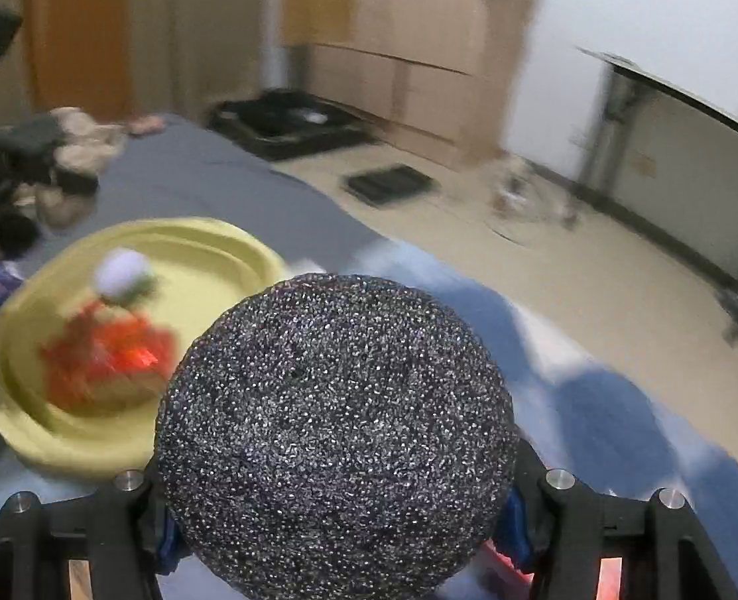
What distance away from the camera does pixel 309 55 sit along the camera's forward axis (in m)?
2.13

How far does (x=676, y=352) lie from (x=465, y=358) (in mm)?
1500

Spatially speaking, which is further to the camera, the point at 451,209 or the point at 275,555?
the point at 451,209

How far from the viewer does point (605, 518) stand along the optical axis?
72 millimetres

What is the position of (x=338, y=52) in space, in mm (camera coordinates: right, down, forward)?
(-151, -1381, 2001)

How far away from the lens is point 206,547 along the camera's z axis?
73 mm

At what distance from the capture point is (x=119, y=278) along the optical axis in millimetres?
321

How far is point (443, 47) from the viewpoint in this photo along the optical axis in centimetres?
163.0

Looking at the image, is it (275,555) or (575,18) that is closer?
(275,555)

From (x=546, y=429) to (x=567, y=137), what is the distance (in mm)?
2065

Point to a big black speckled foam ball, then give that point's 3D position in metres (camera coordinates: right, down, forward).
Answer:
(335, 444), at (-0.006, 0.028, 0.076)

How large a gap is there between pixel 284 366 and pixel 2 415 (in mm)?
260

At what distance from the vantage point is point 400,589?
75mm

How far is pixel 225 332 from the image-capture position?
85 millimetres

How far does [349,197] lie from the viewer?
1607 millimetres

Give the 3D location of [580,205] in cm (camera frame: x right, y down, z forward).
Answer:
(108.2, -47.5, 186.1)

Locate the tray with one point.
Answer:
[20, 404]

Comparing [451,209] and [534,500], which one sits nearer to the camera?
[534,500]

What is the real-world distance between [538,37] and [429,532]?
230.3cm

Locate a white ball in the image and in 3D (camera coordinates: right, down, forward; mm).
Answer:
(123, 268), at (-222, -28, 327)
